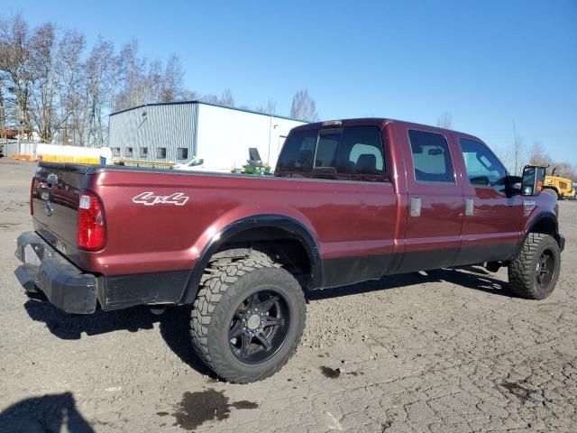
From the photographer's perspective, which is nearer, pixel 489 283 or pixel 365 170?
pixel 365 170

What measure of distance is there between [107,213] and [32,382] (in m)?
1.36

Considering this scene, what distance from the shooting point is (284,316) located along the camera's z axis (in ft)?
11.0

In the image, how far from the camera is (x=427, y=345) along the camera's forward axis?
4020 millimetres

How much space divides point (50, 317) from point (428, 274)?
5.14m

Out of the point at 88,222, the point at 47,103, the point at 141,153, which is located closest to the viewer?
the point at 88,222

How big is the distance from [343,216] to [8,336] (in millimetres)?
2846

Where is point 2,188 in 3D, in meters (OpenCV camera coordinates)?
(-9.94, -0.96, 15.58)

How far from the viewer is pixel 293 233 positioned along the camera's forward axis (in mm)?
3268

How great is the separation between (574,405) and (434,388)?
3.06 ft

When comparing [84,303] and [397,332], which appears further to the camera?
[397,332]

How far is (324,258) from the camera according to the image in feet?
11.6

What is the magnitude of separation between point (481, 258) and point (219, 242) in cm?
333

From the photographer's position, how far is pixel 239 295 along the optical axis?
119 inches

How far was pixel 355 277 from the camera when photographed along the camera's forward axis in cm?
385

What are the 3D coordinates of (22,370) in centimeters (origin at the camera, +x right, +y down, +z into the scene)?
(-183, 106, 309)

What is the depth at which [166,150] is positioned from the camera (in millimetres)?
32844

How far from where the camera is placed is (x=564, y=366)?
371 cm

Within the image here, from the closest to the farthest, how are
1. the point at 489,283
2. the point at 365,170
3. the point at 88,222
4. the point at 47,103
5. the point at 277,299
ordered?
the point at 88,222 → the point at 277,299 → the point at 365,170 → the point at 489,283 → the point at 47,103

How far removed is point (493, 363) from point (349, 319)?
1.39 metres

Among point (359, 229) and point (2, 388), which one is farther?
point (359, 229)

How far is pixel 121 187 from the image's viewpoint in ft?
8.38

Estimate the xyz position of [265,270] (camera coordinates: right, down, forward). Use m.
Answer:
(-0.16, 0.38, 3.16)
